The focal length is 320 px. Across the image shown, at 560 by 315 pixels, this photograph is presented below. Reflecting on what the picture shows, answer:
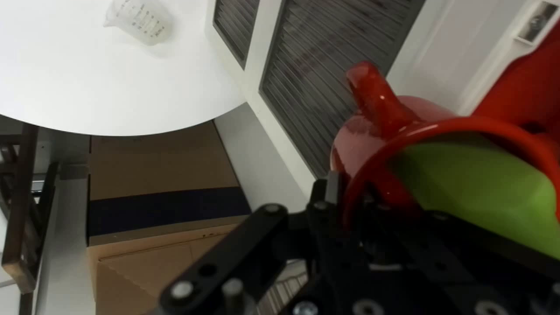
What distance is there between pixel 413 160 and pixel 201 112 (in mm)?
726

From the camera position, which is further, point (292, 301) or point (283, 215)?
point (283, 215)

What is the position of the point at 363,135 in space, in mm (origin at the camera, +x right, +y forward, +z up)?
(41, 156, 11)

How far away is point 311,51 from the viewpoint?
345 mm

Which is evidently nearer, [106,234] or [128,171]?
[106,234]

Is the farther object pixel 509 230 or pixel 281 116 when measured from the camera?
pixel 281 116

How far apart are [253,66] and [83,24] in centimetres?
35.8

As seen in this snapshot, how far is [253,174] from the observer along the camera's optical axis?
126.4 centimetres

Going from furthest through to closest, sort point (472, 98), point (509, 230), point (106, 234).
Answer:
point (106, 234), point (472, 98), point (509, 230)

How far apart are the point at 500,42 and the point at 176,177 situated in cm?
121.0

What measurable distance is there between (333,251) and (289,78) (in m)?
0.315

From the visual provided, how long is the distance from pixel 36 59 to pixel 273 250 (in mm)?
685

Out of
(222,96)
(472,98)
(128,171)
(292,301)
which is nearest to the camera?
(292,301)

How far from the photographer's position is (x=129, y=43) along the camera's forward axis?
0.635m

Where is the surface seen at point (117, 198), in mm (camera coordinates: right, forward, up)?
(-557, 1097, -139)

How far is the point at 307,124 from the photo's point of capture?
1.163ft

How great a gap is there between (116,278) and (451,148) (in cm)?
119.0

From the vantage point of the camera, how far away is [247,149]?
132.6 cm

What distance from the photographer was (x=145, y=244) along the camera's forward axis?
41.50 inches

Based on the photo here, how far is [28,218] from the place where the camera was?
111.8 cm

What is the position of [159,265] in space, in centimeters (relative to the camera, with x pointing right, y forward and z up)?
(-41.4, 109.3, -36.5)

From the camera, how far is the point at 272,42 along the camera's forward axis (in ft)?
1.344

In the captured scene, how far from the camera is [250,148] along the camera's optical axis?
4.224 ft
